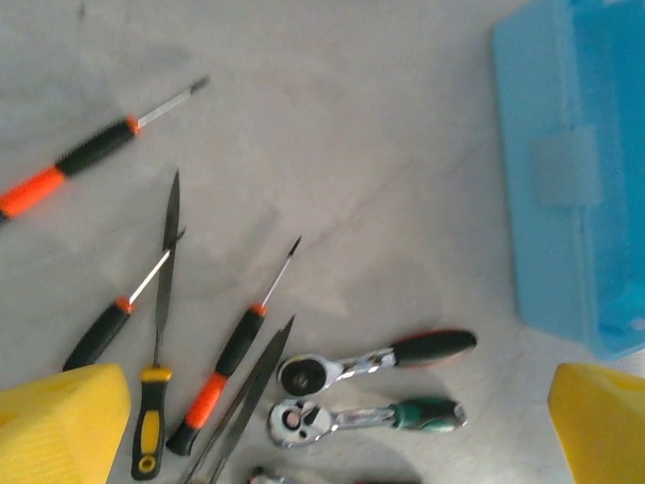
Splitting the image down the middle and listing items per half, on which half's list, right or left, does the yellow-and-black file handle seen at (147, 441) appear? left
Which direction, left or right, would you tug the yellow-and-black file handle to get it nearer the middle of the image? right
